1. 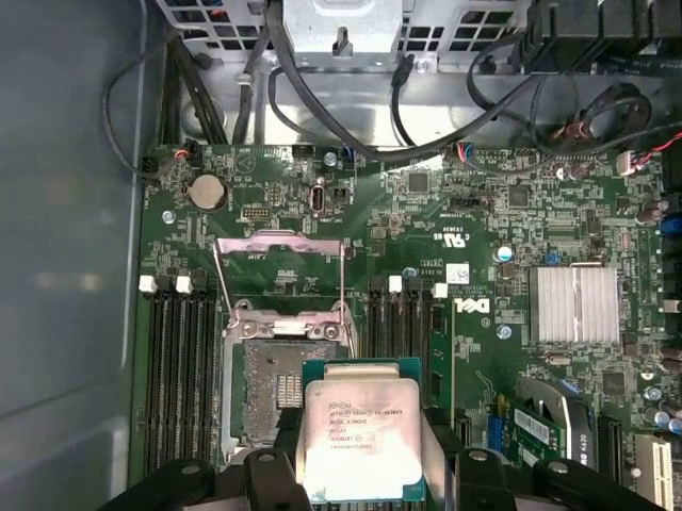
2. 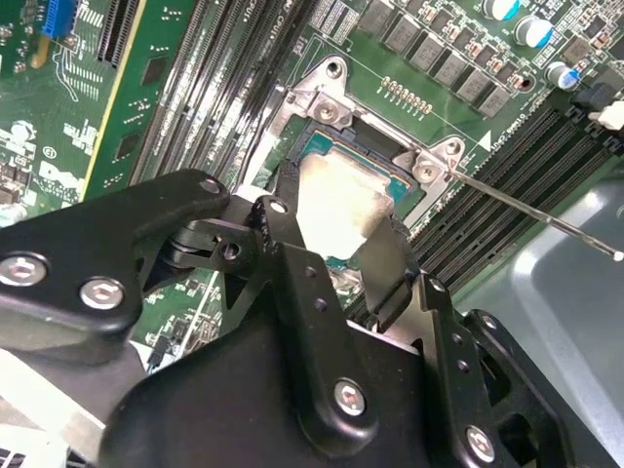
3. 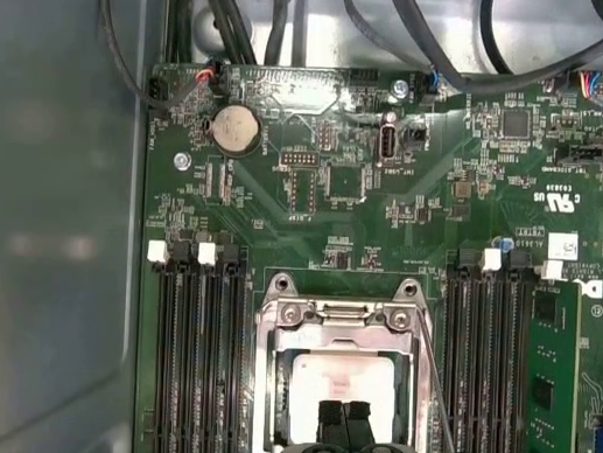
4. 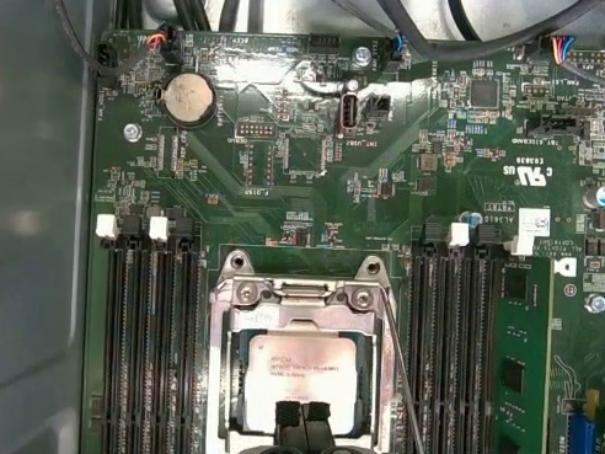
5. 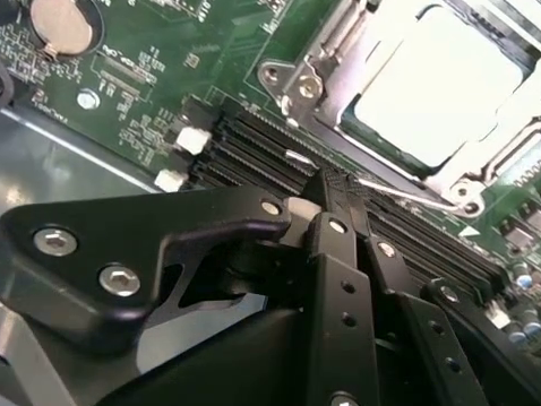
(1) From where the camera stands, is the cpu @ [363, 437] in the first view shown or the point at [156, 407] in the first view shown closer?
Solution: the cpu @ [363, 437] in the first view shown
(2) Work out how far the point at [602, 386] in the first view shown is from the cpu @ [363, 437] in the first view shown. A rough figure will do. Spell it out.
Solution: six inches
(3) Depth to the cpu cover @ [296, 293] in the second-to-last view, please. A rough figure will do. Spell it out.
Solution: eight inches
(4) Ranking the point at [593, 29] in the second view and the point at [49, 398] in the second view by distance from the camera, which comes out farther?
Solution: the point at [593, 29] in the second view
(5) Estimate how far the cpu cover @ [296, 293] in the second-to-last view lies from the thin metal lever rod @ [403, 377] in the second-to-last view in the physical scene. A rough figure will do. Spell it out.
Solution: two inches
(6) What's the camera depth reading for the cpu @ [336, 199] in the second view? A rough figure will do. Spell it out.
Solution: six inches
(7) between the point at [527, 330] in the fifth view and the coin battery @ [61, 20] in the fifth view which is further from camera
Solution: the point at [527, 330] in the fifth view
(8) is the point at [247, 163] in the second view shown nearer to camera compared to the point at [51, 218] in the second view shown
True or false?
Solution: false
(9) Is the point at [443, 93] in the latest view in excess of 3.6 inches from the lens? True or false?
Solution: true
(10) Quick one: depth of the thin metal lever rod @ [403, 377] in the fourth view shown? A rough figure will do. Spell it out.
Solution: eight inches
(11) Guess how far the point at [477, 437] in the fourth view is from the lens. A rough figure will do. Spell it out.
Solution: eight inches
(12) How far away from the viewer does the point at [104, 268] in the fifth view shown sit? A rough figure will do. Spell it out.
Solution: three inches
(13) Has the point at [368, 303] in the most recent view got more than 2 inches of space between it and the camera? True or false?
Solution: true
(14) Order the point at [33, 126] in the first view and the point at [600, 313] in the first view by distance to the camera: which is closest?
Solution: the point at [33, 126] in the first view
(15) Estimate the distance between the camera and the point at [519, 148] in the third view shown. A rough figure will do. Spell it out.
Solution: eight inches
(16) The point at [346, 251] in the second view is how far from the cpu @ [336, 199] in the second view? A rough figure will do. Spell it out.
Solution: one inch
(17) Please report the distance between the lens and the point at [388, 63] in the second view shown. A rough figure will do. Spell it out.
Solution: five inches
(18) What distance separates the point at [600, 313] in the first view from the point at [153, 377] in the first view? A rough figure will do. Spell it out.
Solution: ten inches
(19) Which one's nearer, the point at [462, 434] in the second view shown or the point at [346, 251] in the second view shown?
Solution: the point at [462, 434] in the second view shown
